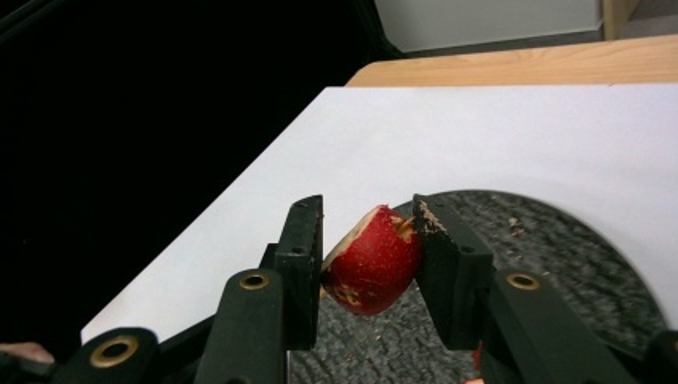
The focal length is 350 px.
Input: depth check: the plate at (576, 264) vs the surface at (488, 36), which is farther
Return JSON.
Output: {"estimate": "surface at (488, 36)"}
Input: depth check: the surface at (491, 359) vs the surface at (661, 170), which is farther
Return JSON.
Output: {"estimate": "surface at (661, 170)"}
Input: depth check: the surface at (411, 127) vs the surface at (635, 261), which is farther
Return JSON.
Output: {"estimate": "surface at (411, 127)"}
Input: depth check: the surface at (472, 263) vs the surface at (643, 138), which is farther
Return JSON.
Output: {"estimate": "surface at (643, 138)"}
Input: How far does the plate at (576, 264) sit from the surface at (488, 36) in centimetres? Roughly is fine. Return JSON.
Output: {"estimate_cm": 129}
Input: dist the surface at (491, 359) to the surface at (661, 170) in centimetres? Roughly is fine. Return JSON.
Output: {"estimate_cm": 24}
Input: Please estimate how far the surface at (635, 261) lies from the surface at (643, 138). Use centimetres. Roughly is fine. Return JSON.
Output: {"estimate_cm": 10}
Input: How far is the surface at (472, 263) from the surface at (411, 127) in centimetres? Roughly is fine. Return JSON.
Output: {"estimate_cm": 34}
